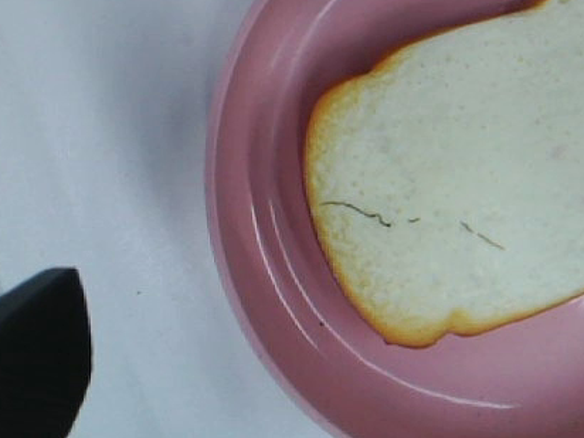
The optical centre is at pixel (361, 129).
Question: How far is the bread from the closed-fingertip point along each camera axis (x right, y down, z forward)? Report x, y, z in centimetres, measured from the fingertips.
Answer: 4.7, -1.8, 11.4

